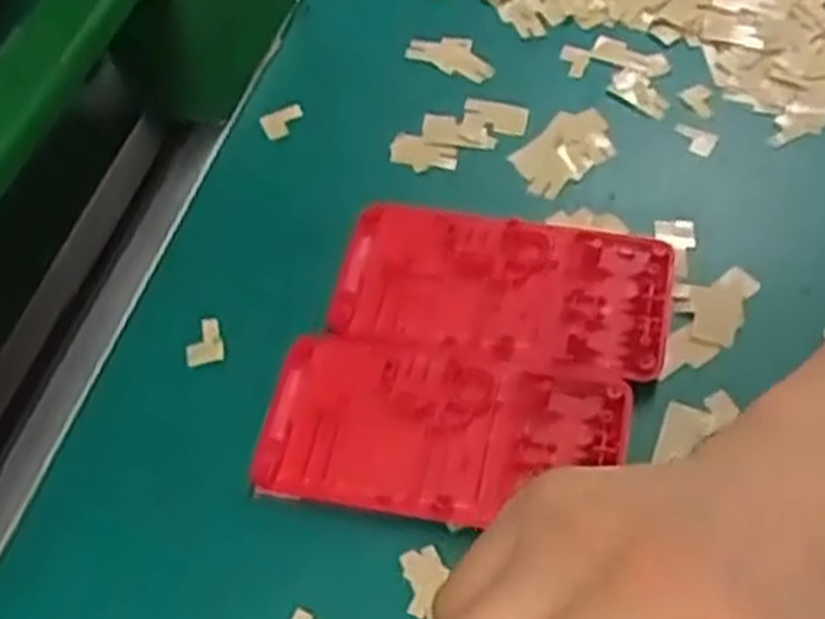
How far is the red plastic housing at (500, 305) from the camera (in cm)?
38.7
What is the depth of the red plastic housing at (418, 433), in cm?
35.4
